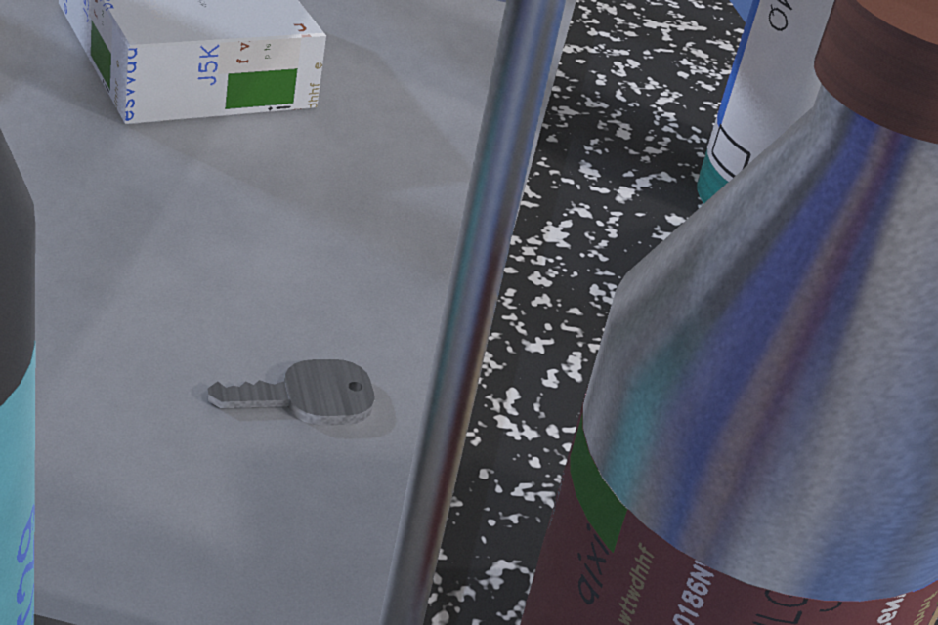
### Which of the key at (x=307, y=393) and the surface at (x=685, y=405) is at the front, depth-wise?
the surface at (x=685, y=405)

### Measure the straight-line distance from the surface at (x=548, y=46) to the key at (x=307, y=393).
19.1 centimetres

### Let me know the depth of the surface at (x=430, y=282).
46.5 centimetres

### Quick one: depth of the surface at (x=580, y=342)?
46.3 centimetres

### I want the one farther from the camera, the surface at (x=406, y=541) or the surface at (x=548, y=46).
the surface at (x=406, y=541)

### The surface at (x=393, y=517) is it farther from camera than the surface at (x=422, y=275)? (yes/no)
no

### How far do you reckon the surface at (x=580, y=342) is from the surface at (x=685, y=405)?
24.6 centimetres

